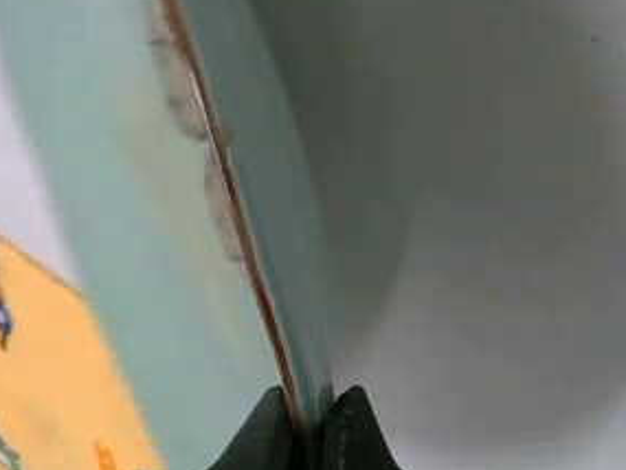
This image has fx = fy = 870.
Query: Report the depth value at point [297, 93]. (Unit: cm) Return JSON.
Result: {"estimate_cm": 20.9}
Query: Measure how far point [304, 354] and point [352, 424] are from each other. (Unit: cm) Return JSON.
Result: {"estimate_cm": 1.3}
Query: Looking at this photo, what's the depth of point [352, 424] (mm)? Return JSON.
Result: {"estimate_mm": 122}
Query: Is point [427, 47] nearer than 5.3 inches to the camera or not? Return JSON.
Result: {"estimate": false}
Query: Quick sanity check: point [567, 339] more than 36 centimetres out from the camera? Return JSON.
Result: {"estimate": false}
